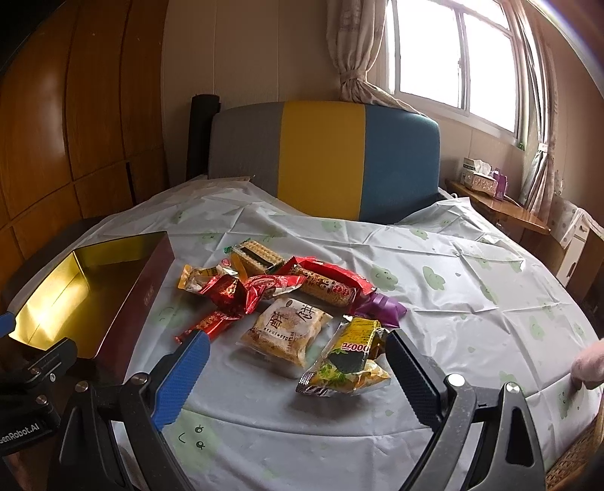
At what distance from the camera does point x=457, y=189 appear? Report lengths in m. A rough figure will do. 0.96
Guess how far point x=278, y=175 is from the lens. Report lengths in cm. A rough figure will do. 99
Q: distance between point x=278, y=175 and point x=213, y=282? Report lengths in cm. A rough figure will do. 83
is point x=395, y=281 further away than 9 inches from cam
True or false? true
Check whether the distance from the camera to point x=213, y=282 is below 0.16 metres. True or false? false
